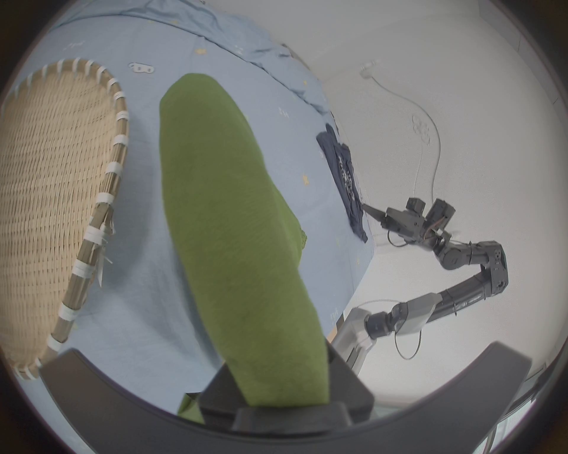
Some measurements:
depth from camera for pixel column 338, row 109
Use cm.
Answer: It's 99.1 cm away.
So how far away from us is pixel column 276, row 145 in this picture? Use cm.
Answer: Its depth is about 35.1 cm.
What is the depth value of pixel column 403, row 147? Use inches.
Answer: Approximately 30.2 in.
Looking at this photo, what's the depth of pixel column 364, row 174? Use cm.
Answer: It's roughly 96.7 cm from the lens.
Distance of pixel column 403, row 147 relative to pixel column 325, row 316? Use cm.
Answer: About 108.4 cm apart.
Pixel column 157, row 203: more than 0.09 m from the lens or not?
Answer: yes
